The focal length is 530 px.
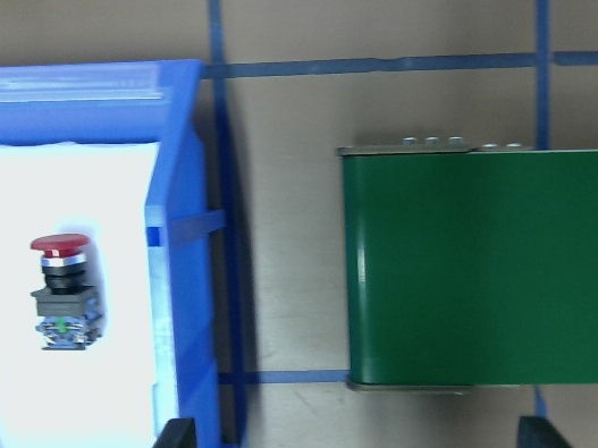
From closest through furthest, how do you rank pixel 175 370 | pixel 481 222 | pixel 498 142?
1. pixel 175 370
2. pixel 481 222
3. pixel 498 142

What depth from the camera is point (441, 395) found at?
414 millimetres

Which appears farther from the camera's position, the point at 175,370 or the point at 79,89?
the point at 79,89

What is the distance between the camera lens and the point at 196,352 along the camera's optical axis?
0.365 m

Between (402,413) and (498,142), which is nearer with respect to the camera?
(498,142)

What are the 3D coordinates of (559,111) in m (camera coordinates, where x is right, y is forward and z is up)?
(0.193, 0.384, 0.083)

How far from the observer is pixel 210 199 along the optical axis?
41.3 centimetres

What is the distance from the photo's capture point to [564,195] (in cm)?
32.6

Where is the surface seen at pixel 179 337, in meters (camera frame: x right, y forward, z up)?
(-0.073, 0.323, -0.069)

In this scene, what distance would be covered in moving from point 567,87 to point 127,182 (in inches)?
12.93

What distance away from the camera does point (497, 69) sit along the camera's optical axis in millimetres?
385

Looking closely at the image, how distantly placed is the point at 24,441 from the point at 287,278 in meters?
0.239

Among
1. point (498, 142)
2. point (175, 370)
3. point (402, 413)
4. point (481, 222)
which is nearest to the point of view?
point (175, 370)

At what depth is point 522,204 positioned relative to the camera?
32.8cm

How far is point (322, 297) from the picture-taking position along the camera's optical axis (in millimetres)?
412

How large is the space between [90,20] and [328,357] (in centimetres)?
31.7

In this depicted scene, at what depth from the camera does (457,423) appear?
415 mm

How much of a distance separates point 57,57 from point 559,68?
14.84 inches

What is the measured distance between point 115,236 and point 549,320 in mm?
306

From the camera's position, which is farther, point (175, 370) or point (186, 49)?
point (186, 49)

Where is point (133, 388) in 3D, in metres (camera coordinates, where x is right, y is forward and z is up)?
(-0.125, 0.400, -0.124)

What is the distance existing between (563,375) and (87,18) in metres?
0.424

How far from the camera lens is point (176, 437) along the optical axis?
132mm
